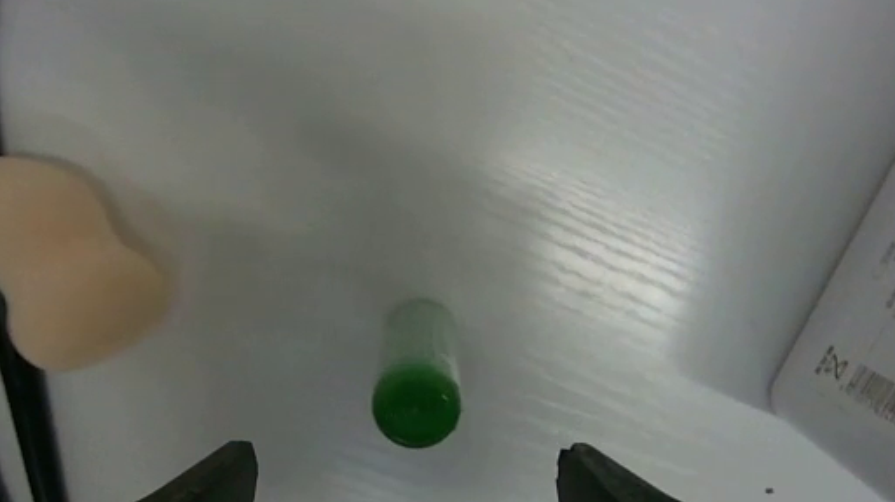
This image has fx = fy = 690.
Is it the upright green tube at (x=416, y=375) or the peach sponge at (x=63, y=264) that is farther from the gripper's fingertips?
peach sponge
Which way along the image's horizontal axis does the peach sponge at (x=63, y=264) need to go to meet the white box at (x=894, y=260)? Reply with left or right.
right
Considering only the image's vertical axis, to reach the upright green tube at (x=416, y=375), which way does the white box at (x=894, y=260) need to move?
down
